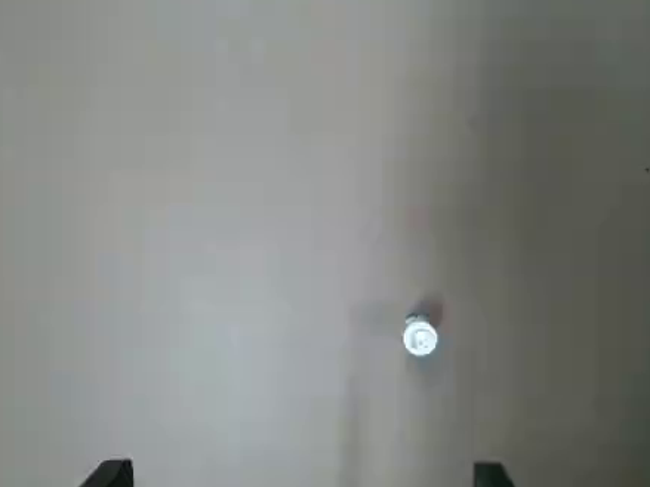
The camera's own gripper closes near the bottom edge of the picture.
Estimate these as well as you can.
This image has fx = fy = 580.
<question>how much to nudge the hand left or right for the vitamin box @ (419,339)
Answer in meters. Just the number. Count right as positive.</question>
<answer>0.082</answer>
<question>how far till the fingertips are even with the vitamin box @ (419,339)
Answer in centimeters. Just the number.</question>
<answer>40.7</answer>
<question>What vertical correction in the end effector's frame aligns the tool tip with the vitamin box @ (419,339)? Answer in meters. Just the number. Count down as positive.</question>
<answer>0.055</answer>
